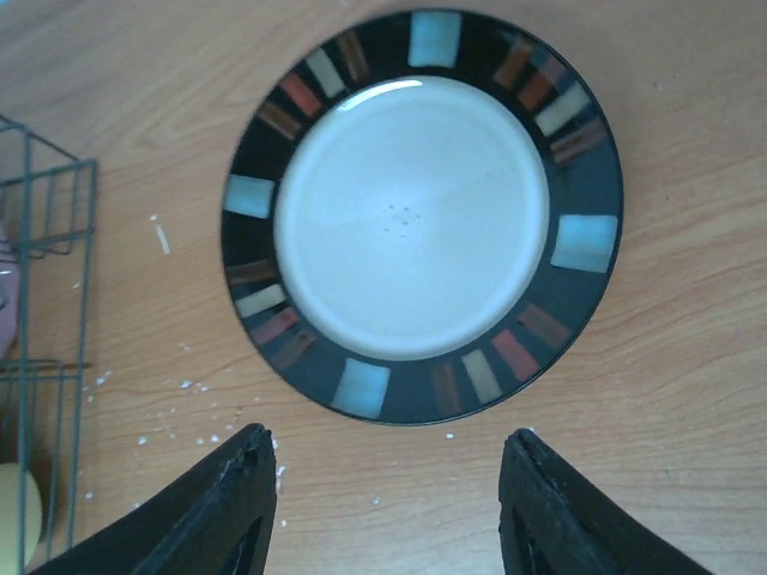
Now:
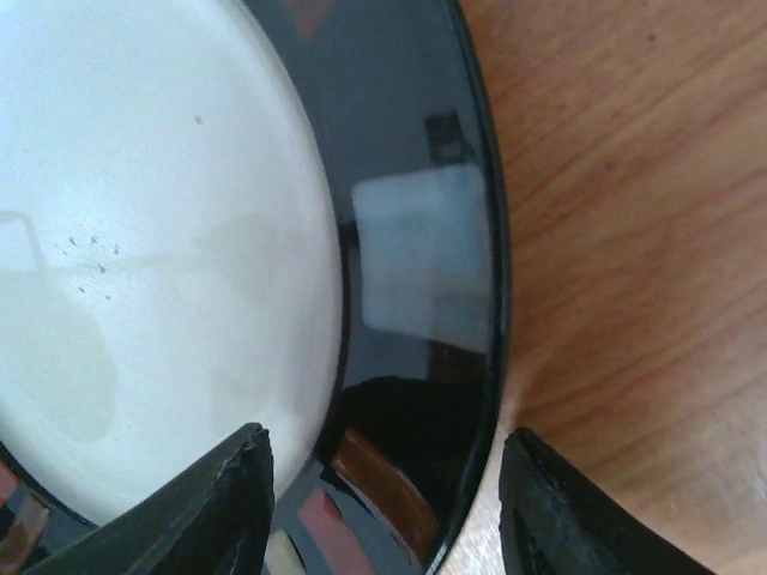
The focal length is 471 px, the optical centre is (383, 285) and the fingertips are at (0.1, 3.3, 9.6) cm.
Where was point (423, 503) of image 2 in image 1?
[564, 329]
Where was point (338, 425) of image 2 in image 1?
[524, 303]
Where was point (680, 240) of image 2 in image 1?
[665, 264]
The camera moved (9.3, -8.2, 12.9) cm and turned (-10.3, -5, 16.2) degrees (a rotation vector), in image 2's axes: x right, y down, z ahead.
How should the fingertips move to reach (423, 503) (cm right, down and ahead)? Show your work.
Same point in image 1: (564, 329)
Lens distortion: small
Corrected for the turn = (564, 329) rotated by (10.3, 5, -16.2) degrees = (608, 184)
Parallax in y = 184 - 503 = -319 px
Pixels from centre = 184 - 285 = -101 px
Depth = (focal length * move down - pixels from centre * move ahead) / parallax = (471 * (-8.2) - (-101) * 12.9) / (-319) = (-3862.2 - (-1302.9)) / (-319) = -2559.3 / (-319) = 8.0 cm
Right of the camera = (x - centre x) * depth / focal length = (423 - 383) * 8.0 / 471 = 0.7 cm
Down from the camera = (y - centre y) * depth / focal length = (503 - 285) * 8.0 / 471 = 3.7 cm
From the fingertips = (right, down, depth) - fingertips = (0.7, 3.7, 8.0) - (0.1, 3.3, 9.6) = (0.6, 0.4, -1.6) cm
Would closing now pinch that exact spot? yes
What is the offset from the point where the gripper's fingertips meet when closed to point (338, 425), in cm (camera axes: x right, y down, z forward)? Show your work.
Same point in image 1: (524, 303)
Lens distortion: small
Corrected for the turn = (524, 303) rotated by (10.3, 5, -16.2) degrees = (560, 170)
Parallax in y = 170 - 425 = -255 px
Pixels from centre = 170 - 285 = -115 px
Depth = (focal length * move down - pixels from centre * move ahead) / parallax = (471 * (-8.2) - (-115) * 12.9) / (-255) = (-3862.2 - (-1483.5)) / (-255) = -2378.7 / (-255) = 9.3 cm
Right of the camera = (x - centre x) * depth / focal length = (338 - 383) * 9.3 / 471 = -0.9 cm
Down from the camera = (y - centre y) * depth / focal length = (425 - 285) * 9.3 / 471 = 2.8 cm
From the fingertips = (right, down, depth) - fingertips = (-0.9, 2.8, 9.3) - (0.1, 3.3, 9.6) = (-1.0, -0.5, -0.3) cm
Would closing now pinch that exact spot? yes
